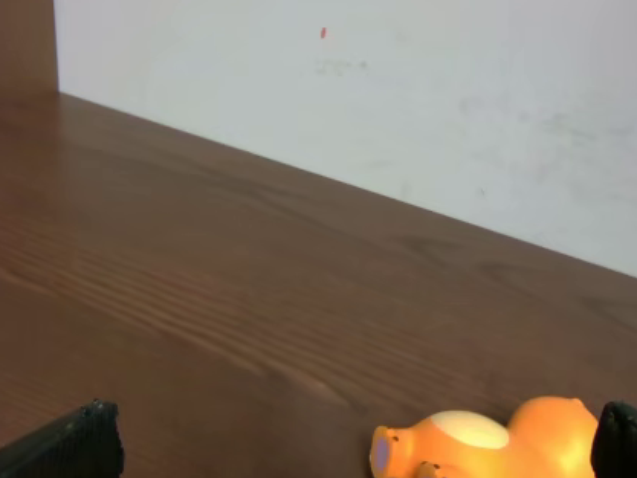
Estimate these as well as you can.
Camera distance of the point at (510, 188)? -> 57 cm
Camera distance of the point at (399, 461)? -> 23 cm
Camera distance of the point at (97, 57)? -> 68 cm
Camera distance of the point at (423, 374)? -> 36 cm
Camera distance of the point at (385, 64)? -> 56 cm
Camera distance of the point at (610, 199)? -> 54 cm
